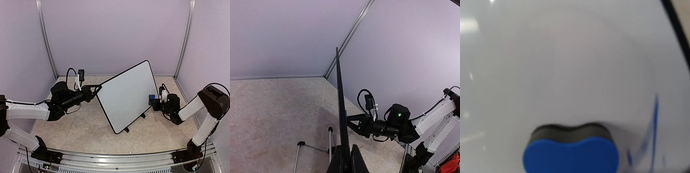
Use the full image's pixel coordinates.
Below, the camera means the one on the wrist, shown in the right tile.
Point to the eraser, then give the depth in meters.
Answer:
[571,158], 0.079 meters

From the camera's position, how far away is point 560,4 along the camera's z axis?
0.090m

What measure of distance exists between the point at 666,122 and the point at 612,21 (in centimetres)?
6.2

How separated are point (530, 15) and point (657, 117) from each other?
8.3 cm

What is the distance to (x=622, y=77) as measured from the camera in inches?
3.94

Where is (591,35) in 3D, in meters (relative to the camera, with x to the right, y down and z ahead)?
(0.008, -0.023, 0.094)

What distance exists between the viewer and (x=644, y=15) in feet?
0.317

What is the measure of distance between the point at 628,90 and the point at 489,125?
70 millimetres

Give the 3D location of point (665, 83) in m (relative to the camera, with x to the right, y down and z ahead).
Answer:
(0.048, -0.002, 0.105)

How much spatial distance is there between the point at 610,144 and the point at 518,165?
0.050m

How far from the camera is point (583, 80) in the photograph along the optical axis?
0.319ft

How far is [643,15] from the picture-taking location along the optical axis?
96 millimetres

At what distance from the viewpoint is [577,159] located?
0.079 m

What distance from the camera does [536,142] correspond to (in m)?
0.078

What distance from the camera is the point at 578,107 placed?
0.325 ft
